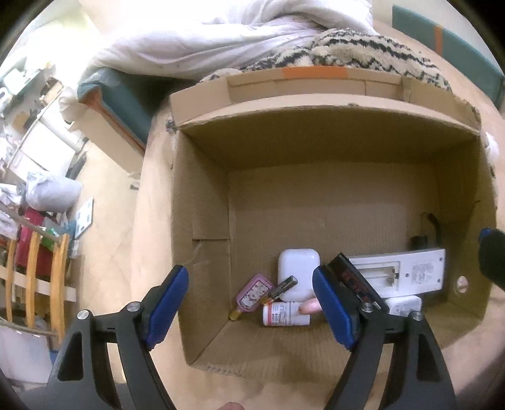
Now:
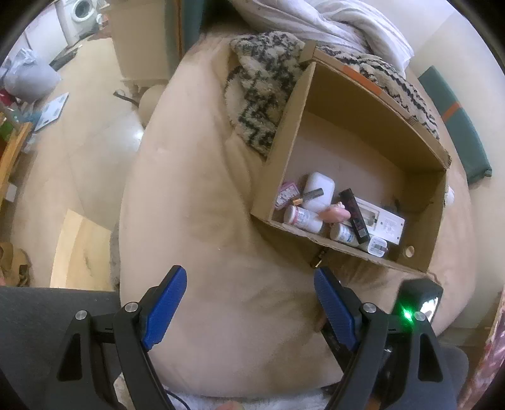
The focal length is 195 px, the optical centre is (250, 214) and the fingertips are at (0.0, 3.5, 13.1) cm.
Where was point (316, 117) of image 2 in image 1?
[265, 170]
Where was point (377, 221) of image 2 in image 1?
[399, 275]
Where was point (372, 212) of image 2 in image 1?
[388, 266]
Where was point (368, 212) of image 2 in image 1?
[383, 268]
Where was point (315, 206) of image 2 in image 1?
[295, 296]
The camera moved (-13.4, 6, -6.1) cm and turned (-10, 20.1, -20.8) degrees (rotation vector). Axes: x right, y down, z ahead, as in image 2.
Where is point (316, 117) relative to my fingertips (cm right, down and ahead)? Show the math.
Same point in image 1: (265, 170)
Lens distortion: too large to triangulate
Depth by eye: about 26.4 cm
Right of the camera: about 10.3 cm
Down from the camera: about -15.1 cm
Offset = (right, down, depth) - fingertips = (10.3, -15.1, 26.4) - (0.0, 3.5, 13.1) = (10.3, -18.6, 13.3) cm
Between the fingers? no
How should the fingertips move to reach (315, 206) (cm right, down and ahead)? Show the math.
Same point in image 1: (295, 296)
Lens distortion: small
Corrected for the turn = (295, 296) rotated by (10, -20.1, 20.8) degrees = (202, 257)
Disparity in x = 202 - 315 = -113 px
Pixels from centre = 202 - 250 = -48 px
Depth = (focal length * move right - pixels from centre * move ahead) / disparity = (195 * (-13.4) - (-48) * (-6.1)) / (-113) = (-2613 - 292.8) / (-113) = -2905.8 / (-113) = 25.7 cm
Right of the camera: about 8.9 cm
Down from the camera: about -1.1 cm
Offset = (right, down, depth) - fingertips = (8.9, -1.1, 25.7) - (0.0, 3.5, 13.1) = (8.9, -4.6, 12.6) cm
Between the fingers? no
